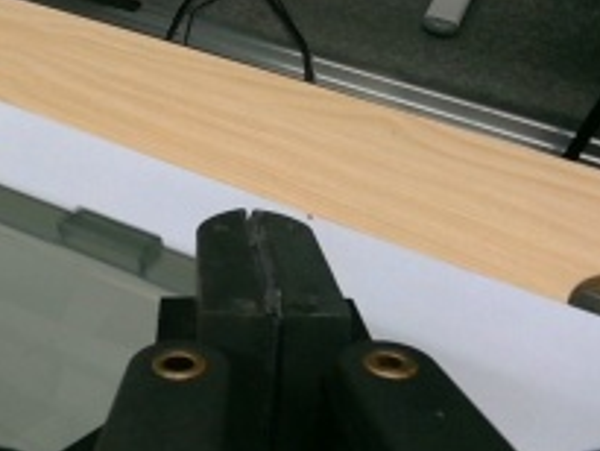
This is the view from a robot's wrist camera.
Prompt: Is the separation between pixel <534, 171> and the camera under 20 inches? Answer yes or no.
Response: yes

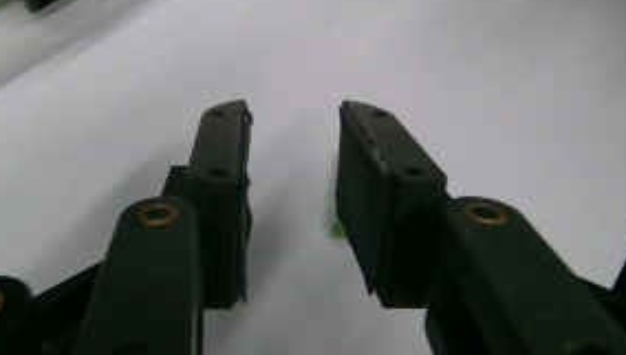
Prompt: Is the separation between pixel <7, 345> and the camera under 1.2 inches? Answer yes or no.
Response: no

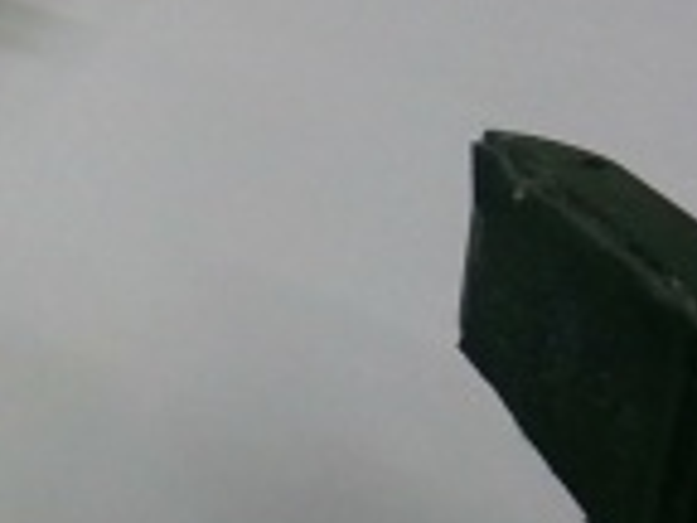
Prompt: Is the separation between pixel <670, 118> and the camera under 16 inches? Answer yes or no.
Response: yes

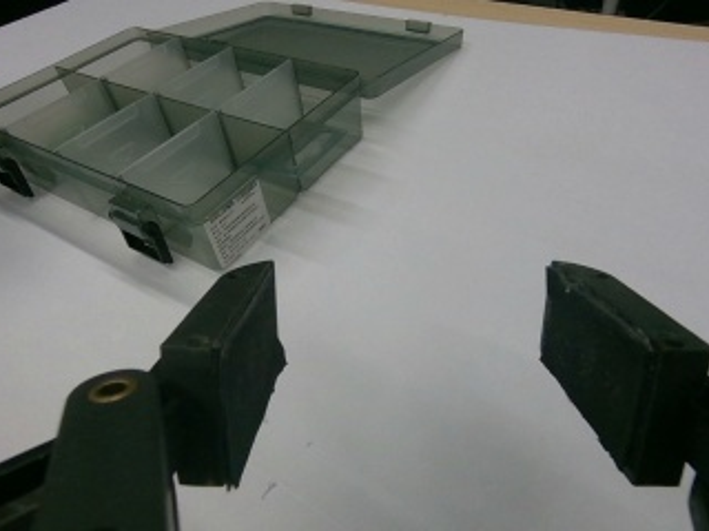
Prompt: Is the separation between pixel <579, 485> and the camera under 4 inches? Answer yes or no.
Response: no

